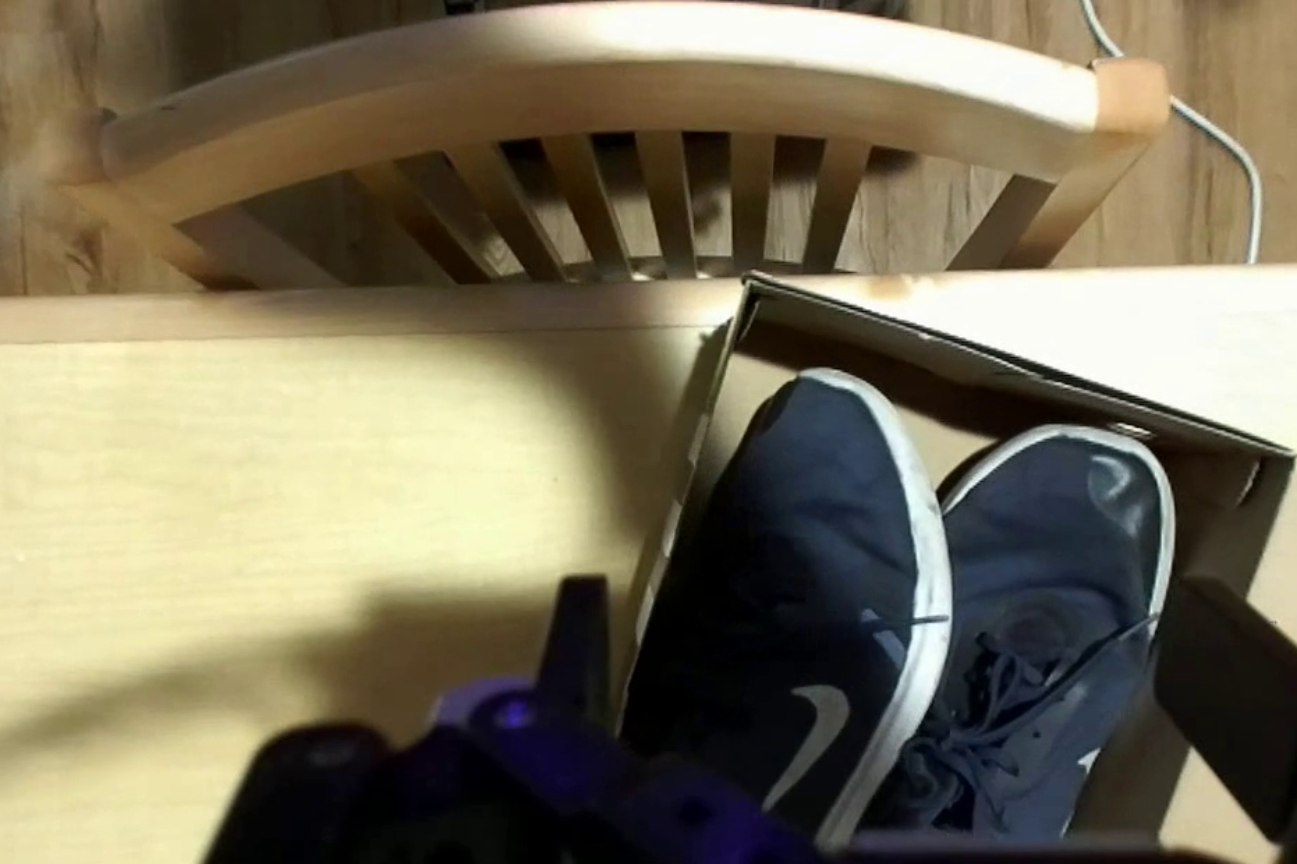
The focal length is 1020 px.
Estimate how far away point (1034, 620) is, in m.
0.45
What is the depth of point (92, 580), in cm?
53.5
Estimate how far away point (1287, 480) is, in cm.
39.6
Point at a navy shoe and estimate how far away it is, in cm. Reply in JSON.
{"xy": [785, 677], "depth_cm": 43.1}
